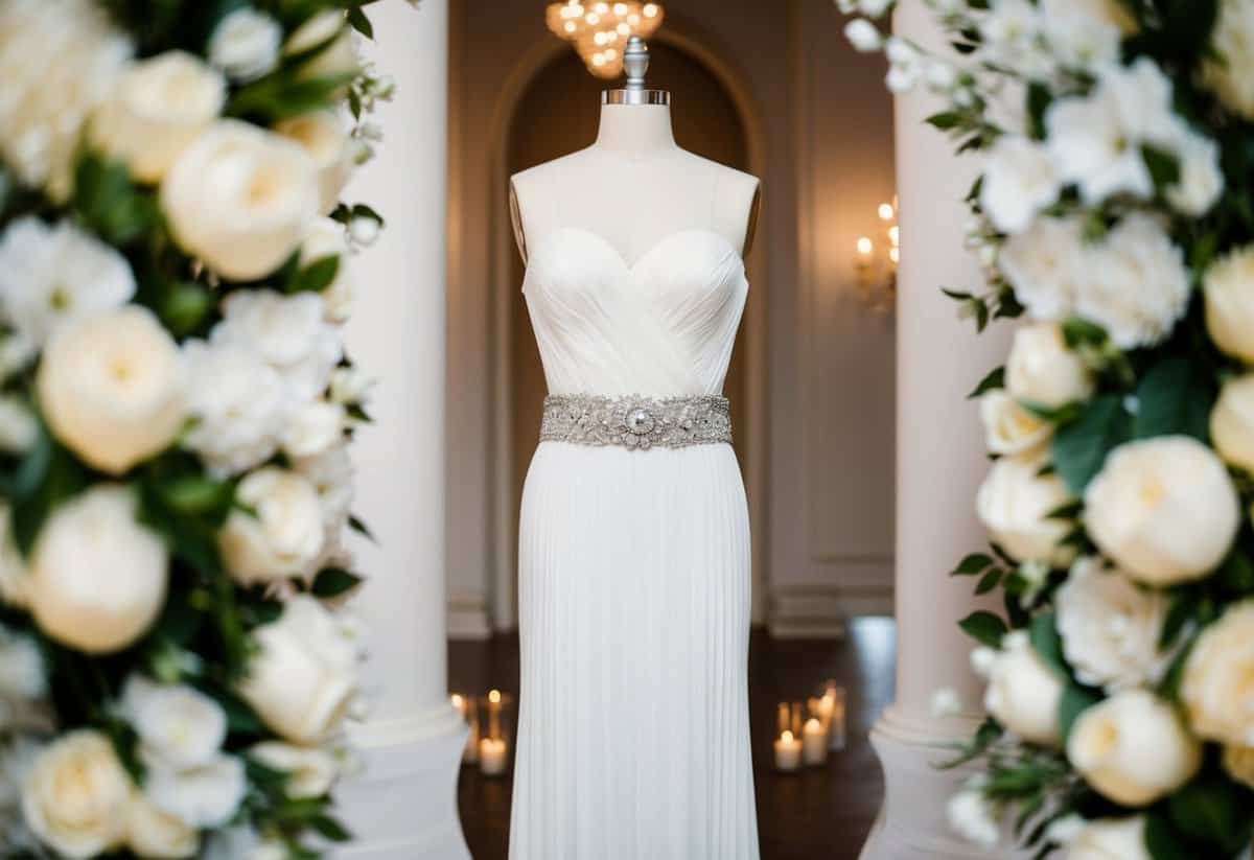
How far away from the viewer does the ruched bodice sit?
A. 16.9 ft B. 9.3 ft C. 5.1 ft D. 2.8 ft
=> B. 9.3 ft
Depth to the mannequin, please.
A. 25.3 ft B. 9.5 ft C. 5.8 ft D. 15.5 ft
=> B. 9.5 ft
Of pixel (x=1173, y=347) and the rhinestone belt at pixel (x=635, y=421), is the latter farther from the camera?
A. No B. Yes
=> B. Yes
